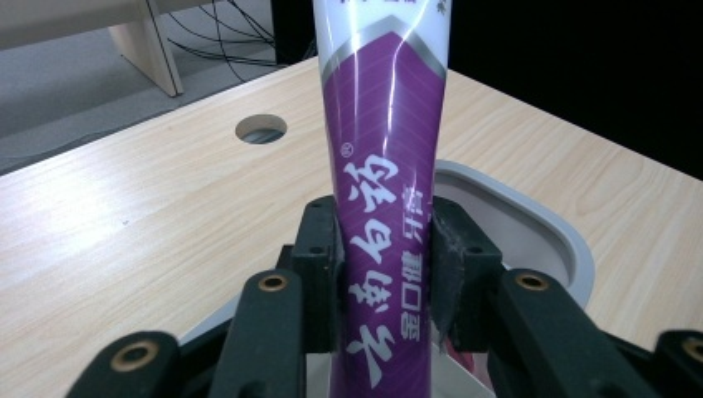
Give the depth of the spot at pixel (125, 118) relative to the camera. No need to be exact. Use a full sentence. In this image, the depth of the spot at pixel (125, 118) is roughly 140 cm.
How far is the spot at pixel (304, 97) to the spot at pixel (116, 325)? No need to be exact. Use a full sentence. As the crow flies, the spot at pixel (304, 97) to the spot at pixel (116, 325) is 27 cm.
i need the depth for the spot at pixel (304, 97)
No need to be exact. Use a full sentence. Looking through the camera, the spot at pixel (304, 97) is about 39 cm away.
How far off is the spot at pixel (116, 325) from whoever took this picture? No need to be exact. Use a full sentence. The camera depth at the spot at pixel (116, 325) is 21 cm.
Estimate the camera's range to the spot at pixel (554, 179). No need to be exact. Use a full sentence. The spot at pixel (554, 179) has a depth from the camera of 32 cm.
